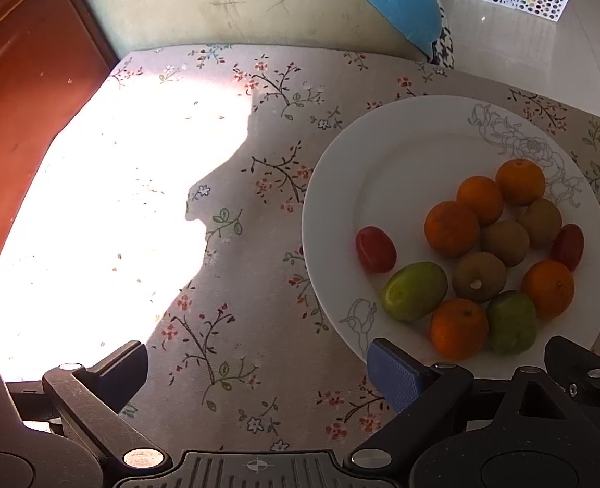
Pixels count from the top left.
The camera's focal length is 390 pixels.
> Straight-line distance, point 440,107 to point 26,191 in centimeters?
They're about 35.3 cm apart.
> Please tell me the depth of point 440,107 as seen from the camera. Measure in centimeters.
It's roughly 25.3 cm from the lens.
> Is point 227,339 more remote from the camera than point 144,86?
no
